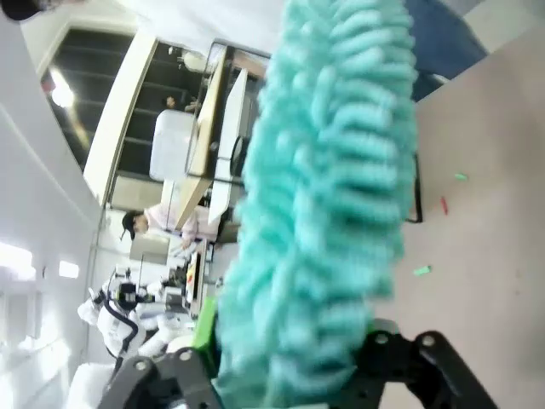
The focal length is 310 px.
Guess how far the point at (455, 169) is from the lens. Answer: 14.6 inches
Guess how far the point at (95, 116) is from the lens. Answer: 152.5 inches
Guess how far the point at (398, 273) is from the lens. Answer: 18.0 inches
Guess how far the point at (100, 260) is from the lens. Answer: 175.1 inches
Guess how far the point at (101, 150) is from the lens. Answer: 155.8 inches
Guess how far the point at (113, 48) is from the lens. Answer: 149.2 inches
